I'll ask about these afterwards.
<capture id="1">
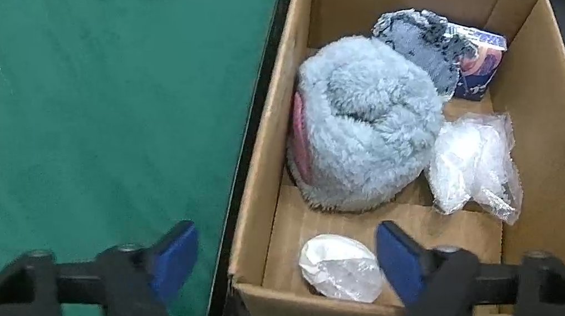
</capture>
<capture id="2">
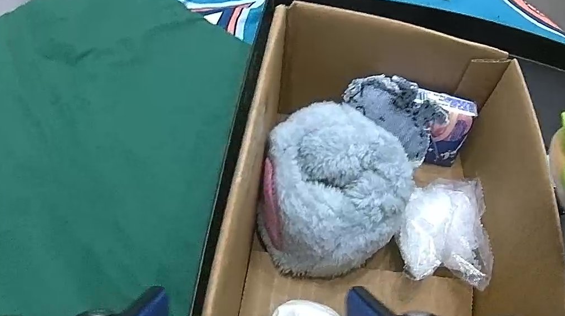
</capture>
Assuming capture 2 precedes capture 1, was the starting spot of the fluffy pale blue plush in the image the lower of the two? yes
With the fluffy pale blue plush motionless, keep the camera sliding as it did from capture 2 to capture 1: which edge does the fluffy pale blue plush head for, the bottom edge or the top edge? the top edge
